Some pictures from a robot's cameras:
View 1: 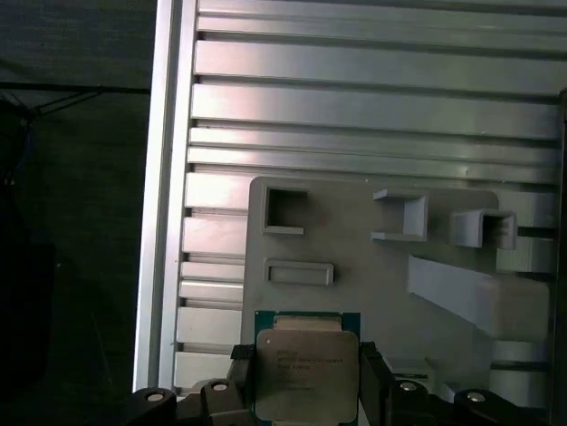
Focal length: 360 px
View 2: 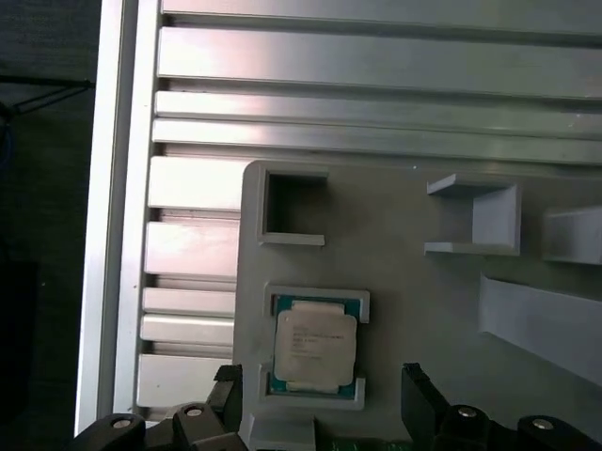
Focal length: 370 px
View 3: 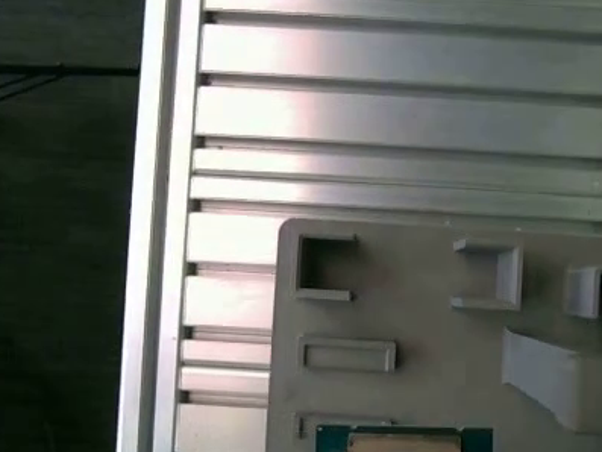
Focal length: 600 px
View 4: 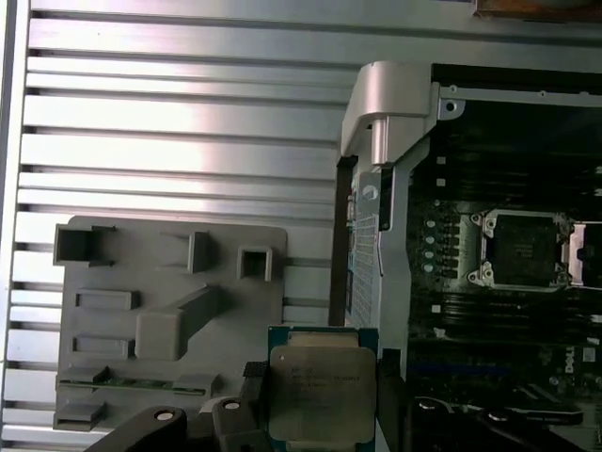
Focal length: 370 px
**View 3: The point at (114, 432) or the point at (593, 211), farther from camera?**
point at (114, 432)

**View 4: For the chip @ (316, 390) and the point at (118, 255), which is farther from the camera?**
point at (118, 255)

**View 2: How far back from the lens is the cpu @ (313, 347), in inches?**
7.9

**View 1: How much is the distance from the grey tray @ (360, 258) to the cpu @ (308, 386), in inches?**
6.9

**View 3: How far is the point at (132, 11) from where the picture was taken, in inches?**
52.4

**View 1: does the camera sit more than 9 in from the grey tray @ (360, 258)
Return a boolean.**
true

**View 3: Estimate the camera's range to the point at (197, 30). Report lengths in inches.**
15.7

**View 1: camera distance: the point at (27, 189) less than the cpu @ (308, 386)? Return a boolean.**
false

